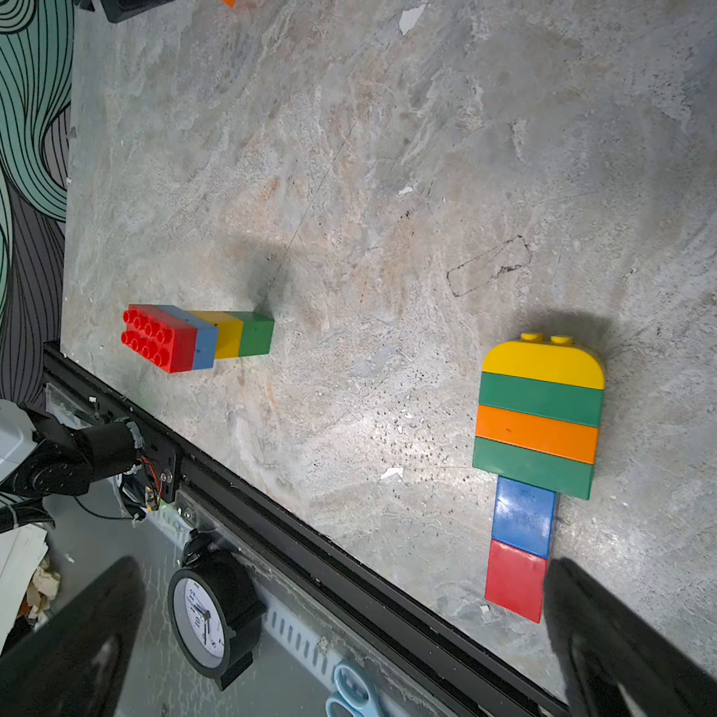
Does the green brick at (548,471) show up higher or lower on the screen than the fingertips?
The green brick at (548,471) is higher in the image.

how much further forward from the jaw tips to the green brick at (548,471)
11.6 cm more.

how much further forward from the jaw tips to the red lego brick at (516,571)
10.2 cm more.

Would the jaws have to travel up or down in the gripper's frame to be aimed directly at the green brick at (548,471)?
It's down in the gripper's frame.

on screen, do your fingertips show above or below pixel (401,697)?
The fingertips appear above pixel (401,697) in the photo.

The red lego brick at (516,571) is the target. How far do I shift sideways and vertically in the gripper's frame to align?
Move 10.6 cm right and 13.0 cm down.

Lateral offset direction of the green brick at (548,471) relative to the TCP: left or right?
For the green brick at (548,471), it's right.

